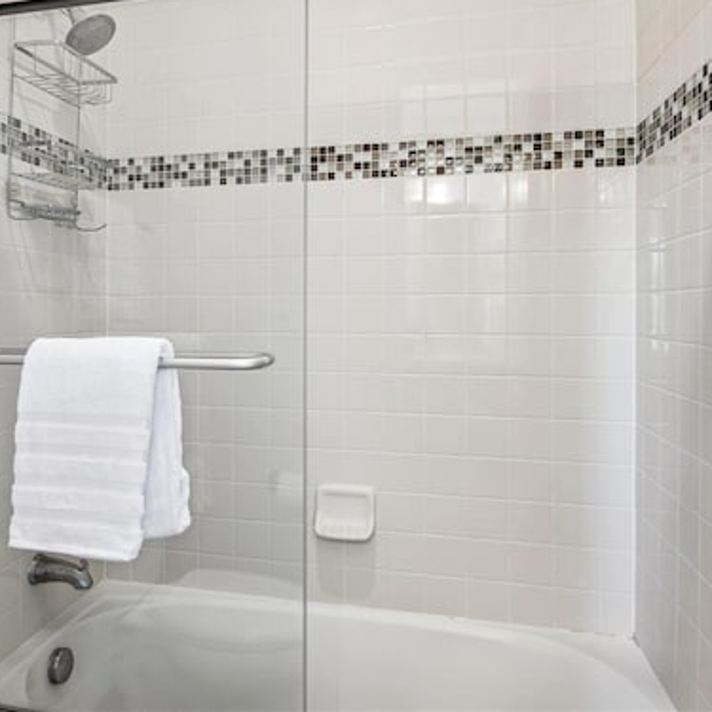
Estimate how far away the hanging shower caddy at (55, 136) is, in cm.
127.8
